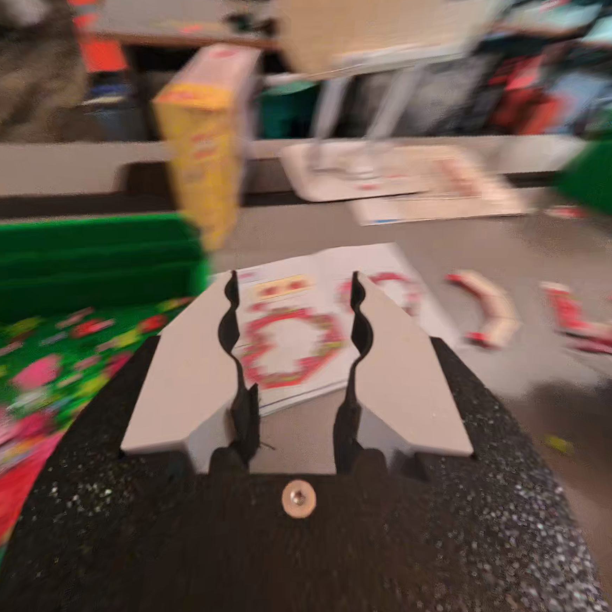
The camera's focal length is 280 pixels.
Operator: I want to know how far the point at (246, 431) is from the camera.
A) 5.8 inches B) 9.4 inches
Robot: B)
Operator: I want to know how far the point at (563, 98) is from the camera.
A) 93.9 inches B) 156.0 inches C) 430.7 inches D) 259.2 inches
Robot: A)
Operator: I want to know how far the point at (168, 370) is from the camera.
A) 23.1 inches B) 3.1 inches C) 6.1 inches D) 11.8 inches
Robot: B)
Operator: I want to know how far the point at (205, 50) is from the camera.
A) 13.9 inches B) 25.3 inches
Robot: A)
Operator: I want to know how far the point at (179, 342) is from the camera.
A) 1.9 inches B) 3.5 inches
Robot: B)
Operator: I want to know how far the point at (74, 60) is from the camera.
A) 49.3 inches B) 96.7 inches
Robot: B)
